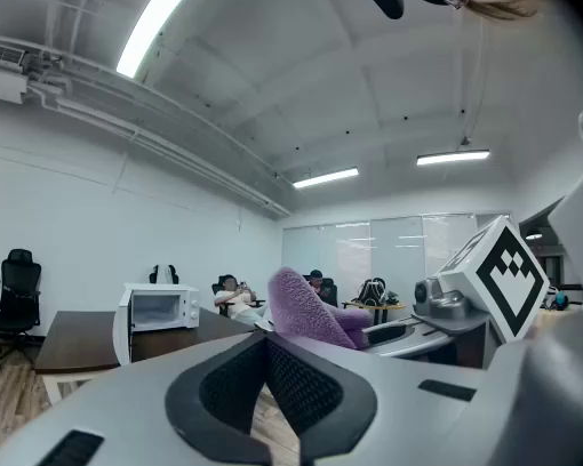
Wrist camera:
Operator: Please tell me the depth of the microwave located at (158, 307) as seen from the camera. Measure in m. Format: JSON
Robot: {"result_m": 0.93}
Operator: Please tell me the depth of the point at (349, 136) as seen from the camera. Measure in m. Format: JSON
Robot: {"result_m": 3.21}
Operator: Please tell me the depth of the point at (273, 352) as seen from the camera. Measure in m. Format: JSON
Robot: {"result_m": 0.09}
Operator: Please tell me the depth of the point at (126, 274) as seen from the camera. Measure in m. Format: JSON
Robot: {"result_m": 1.67}
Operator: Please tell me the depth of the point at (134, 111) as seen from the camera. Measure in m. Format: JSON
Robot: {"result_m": 1.60}
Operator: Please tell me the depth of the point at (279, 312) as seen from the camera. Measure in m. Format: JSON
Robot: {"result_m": 0.12}
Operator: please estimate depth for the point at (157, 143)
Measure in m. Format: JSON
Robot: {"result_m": 1.86}
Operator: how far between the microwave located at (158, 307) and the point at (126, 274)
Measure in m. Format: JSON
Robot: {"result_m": 1.49}
